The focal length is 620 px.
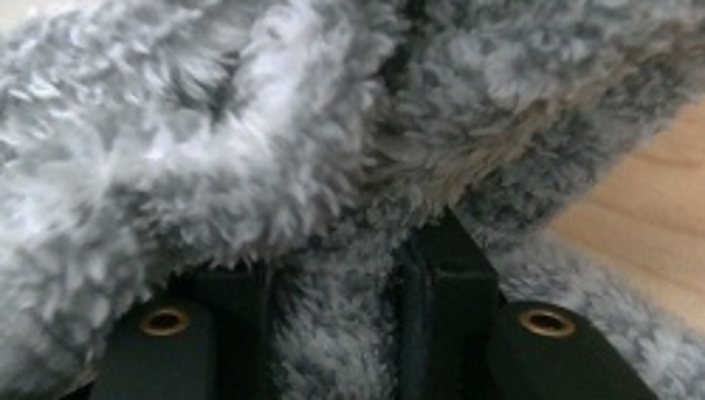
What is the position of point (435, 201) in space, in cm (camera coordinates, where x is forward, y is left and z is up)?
(8.7, -1.1, 0.0)

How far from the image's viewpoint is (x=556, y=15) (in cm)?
7.3

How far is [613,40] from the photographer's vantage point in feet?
0.242

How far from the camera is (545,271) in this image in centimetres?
9.9

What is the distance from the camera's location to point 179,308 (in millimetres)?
71

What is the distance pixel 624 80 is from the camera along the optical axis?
0.084 m

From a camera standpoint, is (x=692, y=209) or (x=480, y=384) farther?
(x=692, y=209)

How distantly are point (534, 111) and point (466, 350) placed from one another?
0.099 ft

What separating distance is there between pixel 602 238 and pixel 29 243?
11.4 centimetres

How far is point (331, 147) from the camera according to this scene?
0.069m

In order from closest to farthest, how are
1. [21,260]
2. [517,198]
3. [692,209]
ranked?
[21,260]
[517,198]
[692,209]

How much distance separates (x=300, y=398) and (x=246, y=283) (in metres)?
0.019

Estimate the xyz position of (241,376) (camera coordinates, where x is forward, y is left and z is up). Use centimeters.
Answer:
(7.4, 1.4, -2.2)

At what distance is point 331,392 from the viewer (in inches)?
3.19

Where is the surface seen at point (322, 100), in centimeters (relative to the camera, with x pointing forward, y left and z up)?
(6.8, 0.4, 1.1)

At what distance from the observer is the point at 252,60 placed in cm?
6.9

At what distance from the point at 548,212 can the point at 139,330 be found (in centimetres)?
6.3

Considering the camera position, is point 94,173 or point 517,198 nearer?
point 94,173

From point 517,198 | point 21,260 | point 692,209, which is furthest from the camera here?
point 692,209

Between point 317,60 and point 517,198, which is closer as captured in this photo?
point 317,60

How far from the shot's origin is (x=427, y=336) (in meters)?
0.077

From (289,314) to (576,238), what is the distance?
8.0 cm
